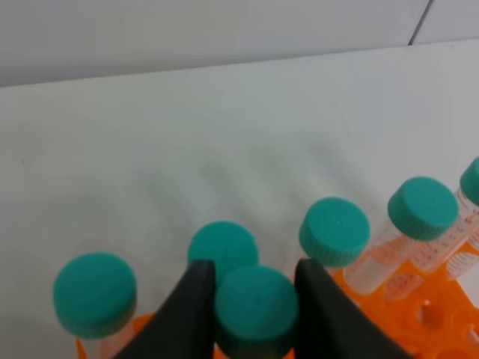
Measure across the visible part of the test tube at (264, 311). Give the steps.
Actual size ≈ 1.9 cm
Opposite edges: (215, 311), (298, 311)
Size in the image = 298 - 215 = 83 px
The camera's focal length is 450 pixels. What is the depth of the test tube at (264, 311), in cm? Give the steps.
Depth = focal length × actual size / size in the image = 450 × 1.9 / 83 = 10.3 cm
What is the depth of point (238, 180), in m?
0.280
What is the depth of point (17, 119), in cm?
27.9
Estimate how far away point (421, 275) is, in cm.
20.8
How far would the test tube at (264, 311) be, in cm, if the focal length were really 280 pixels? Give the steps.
Depth = focal length × actual size / size in the image = 280 × 1.9 / 83 = 6.4 cm
